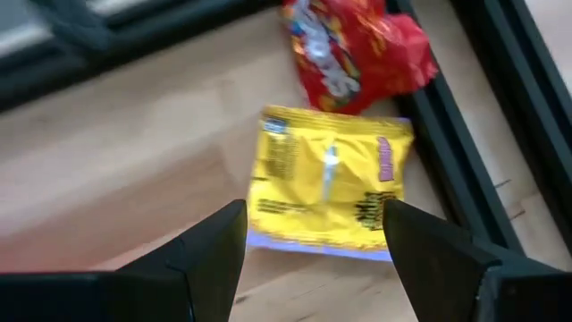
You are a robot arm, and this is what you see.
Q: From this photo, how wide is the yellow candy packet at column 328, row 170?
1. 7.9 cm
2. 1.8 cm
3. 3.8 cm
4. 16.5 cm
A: 1. 7.9 cm
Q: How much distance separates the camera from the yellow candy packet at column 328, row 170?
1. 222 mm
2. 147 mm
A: 2. 147 mm
